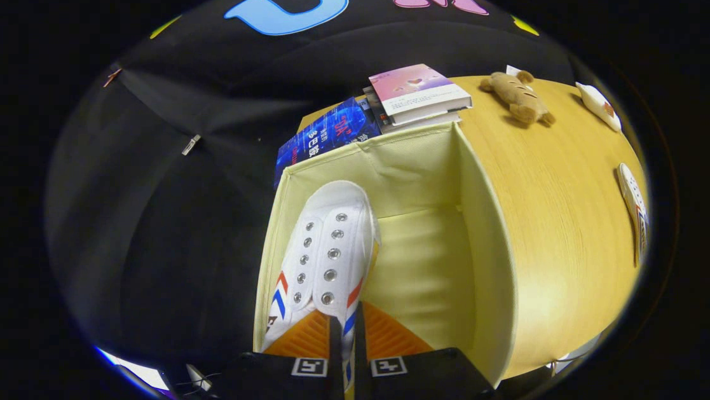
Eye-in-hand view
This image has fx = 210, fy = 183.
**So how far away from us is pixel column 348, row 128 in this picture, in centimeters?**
roughly 40.6 cm

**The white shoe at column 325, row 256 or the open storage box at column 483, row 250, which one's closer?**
the white shoe

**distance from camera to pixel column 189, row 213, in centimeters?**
roughly 58.0 cm

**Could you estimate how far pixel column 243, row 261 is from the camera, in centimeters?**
roughly 73.7 cm

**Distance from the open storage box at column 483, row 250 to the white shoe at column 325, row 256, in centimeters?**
roughly 15.2 cm

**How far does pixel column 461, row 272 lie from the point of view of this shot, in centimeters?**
roughly 23.4 cm

